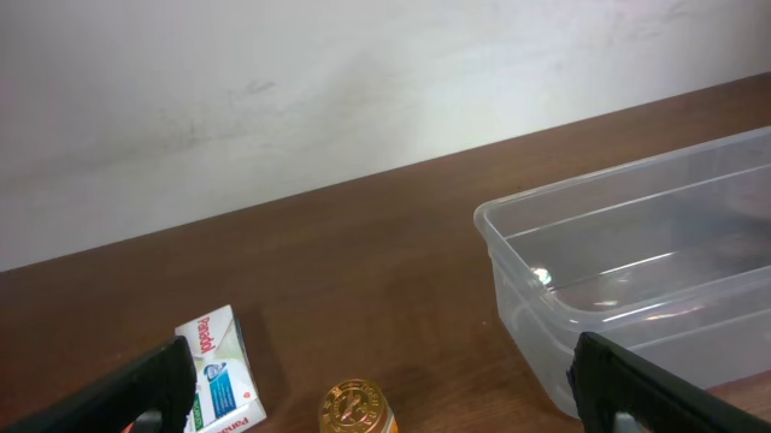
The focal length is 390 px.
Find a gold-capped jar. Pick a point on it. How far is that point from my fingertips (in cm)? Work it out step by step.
Where the fingertips would meet: pixel (383, 355), depth ≈ 9.5 cm
Gold-capped jar: pixel (354, 410), depth ≈ 21.9 cm
Forward = object depth - fingertip depth = 21.9 - 9.5 = 12.4 cm
Right of the fingertips ≈ -1.7 cm
Down from the fingertips ≈ 7.5 cm
Straight-line distance = √(forward² + right² + down²) = √(12.4² + (-1.7)² + 7.5²) = 14.6 cm
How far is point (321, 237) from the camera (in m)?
0.49
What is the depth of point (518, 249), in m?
0.33
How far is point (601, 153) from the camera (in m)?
0.54
